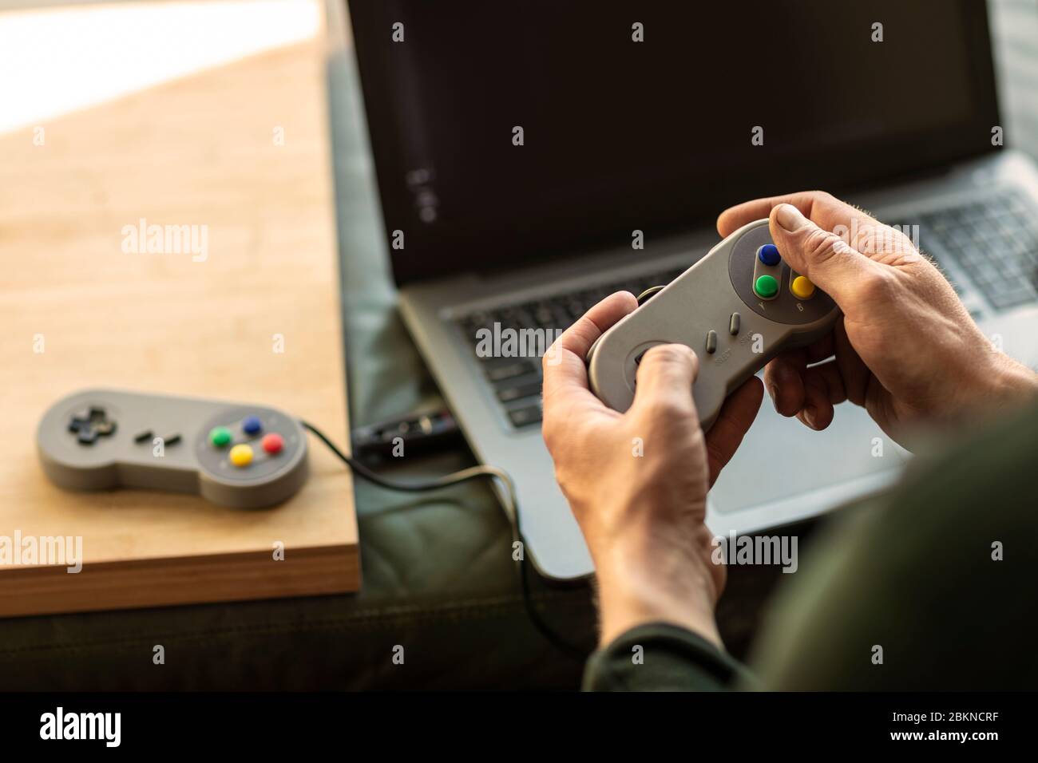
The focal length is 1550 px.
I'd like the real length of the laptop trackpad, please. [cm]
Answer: 10.1 cm
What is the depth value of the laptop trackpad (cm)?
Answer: 82.8 cm
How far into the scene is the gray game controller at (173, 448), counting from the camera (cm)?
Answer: 79.5 cm
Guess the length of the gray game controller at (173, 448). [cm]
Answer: 13.8 cm
